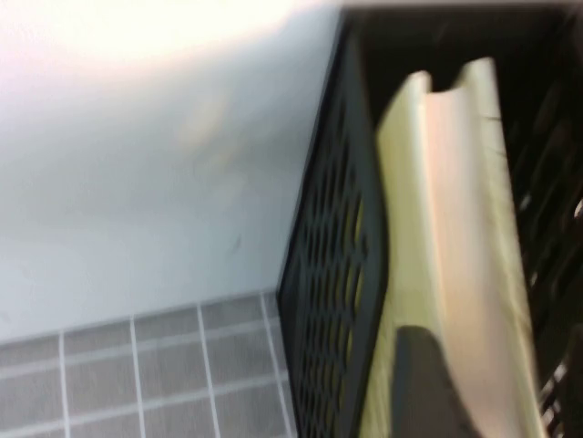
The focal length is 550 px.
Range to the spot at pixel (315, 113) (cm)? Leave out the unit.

24.0

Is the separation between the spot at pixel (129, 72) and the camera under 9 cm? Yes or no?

no

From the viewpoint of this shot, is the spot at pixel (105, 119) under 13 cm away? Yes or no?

no

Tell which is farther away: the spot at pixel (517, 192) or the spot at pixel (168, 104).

spot at pixel (517, 192)

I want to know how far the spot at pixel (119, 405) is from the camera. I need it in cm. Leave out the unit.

40.6

